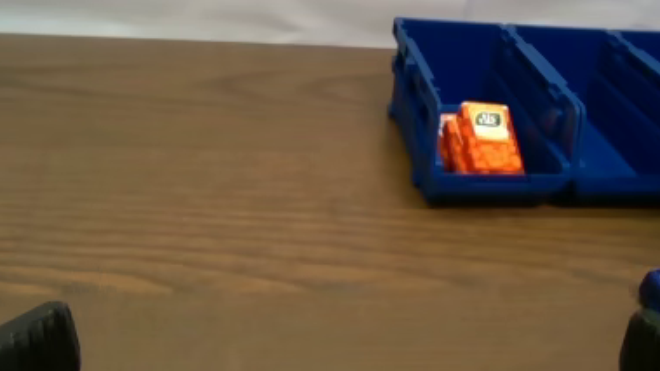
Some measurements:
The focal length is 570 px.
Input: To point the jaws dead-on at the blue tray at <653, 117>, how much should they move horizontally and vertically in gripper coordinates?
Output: 22.2 centimetres to the right / 10.9 centimetres down
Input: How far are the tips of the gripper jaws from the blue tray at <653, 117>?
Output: 41.9 centimetres
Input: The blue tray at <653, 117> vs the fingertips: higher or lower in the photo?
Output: higher
